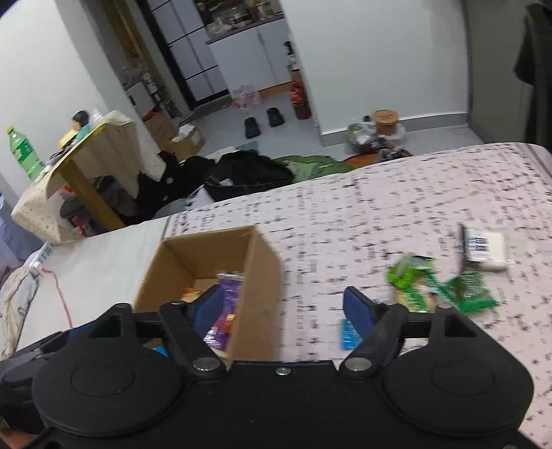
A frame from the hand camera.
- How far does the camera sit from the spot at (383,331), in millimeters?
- Roughly 72 millimeters from the viewpoint.
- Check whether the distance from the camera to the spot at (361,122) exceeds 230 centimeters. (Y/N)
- N.
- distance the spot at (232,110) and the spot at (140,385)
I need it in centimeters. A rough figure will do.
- Straight line: 265 centimeters.
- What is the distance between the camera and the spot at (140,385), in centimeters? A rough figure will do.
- Estimated at 4 centimeters.
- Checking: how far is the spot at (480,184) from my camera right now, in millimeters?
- 321 millimeters.
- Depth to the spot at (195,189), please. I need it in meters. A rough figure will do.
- The spot at (195,189) sits about 1.33 meters away.
